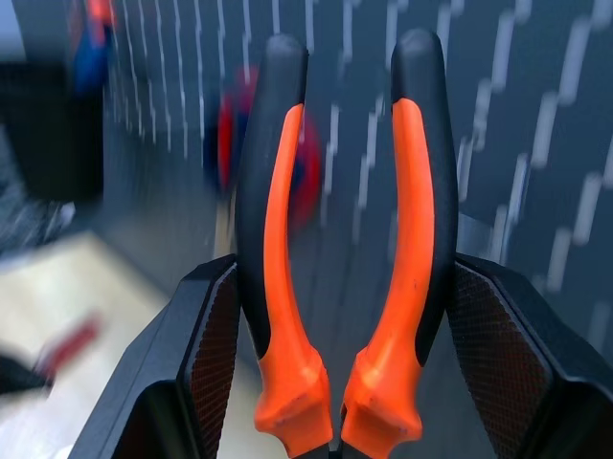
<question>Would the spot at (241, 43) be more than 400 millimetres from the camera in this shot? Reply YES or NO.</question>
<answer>NO</answer>
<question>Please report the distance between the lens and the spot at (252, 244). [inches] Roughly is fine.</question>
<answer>approximately 3 inches</answer>
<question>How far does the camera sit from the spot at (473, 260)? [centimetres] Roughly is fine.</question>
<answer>approximately 8 centimetres</answer>
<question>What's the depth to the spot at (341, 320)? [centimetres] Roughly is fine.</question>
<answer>approximately 21 centimetres</answer>
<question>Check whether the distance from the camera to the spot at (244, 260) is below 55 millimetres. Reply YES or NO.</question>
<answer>NO</answer>
